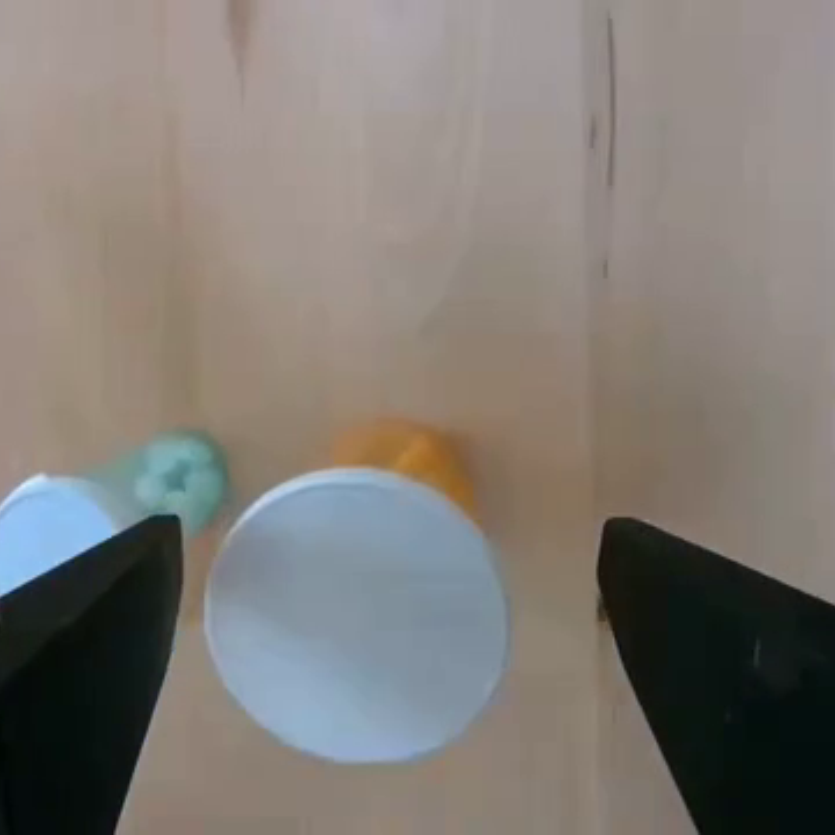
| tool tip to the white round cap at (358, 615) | 1.1 cm |
